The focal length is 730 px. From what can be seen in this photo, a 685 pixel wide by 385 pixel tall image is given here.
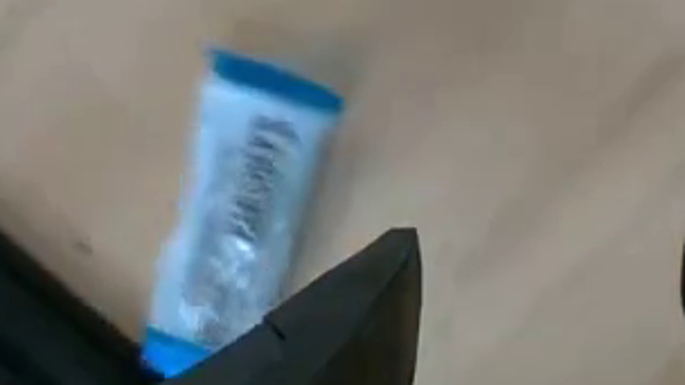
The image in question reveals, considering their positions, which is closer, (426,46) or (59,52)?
(426,46)

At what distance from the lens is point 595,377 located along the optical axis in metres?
0.186

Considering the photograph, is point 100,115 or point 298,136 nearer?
point 298,136

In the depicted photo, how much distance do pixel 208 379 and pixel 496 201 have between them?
122 mm

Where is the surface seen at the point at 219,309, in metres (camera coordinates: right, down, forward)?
(-0.029, 0.028, 0.192)

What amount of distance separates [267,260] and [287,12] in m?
0.060

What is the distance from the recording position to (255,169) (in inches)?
6.94

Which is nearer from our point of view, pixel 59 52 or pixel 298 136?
pixel 298 136

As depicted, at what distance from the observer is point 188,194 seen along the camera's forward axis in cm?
18.3

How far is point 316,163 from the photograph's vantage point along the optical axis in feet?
0.591

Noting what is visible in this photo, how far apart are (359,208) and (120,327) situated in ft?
0.246

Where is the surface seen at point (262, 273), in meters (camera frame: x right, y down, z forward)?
(-0.018, 0.019, 0.187)

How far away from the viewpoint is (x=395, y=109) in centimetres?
17.8

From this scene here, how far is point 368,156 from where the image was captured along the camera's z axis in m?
0.183

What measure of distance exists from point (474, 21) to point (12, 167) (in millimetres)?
125

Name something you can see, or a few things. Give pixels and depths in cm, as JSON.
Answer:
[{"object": "blue packet", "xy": [237, 219], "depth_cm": 18.2}]

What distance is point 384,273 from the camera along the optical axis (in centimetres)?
8.9

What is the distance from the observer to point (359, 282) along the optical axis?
0.087 metres
